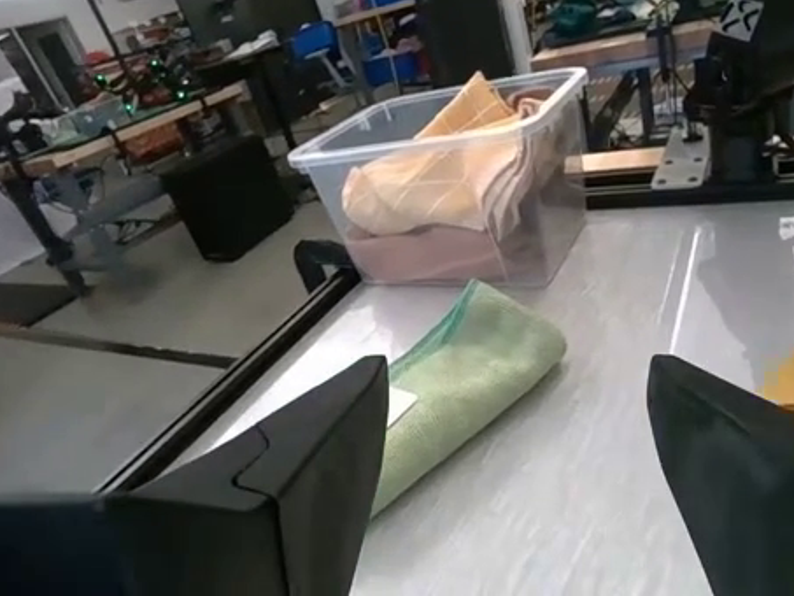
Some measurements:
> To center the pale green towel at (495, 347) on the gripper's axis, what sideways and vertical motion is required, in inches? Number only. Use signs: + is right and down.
[0.1, 4.7]
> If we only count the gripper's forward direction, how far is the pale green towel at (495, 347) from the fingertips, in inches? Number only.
10.1
